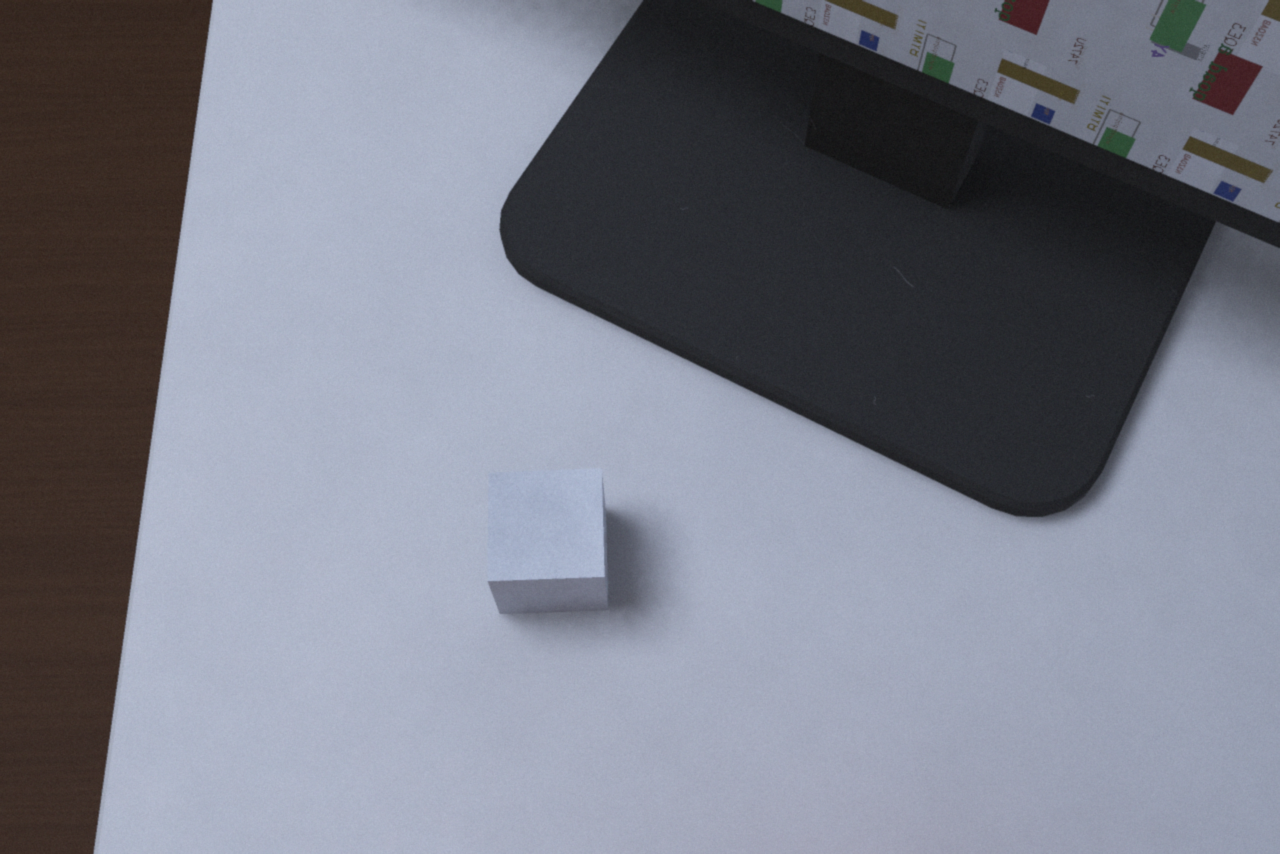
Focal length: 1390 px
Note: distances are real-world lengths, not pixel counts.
Question: Estimate the distance that separates pixel [1154, 367] and pixel [1169, 74].
Answer: Roughly 12.8 cm.

Question: Find the real distance, not the image one, between pixel [361, 219] and pixel [259, 368].
Answer: Roughly 6.6 cm.

Question: How far are pixel [981, 39] and pixel [756, 373] from each other?
Answer: Roughly 12.6 cm.

Question: Along the viewing direction, how far away is pixel [259, 368]?
Answer: Roughly 47.0 cm.

Question: Depth of pixel [1154, 367] from the viewer?
Answer: Roughly 46.6 cm.

Question: In terms of distance from the camera, by what margin does pixel [361, 219] exceed pixel [1061, 677]?
Answer: Roughly 7.0 cm.

Question: For pixel [981, 39] and pixel [756, 373], whose distance to the camera is larger?
Answer: Pixel [756, 373].

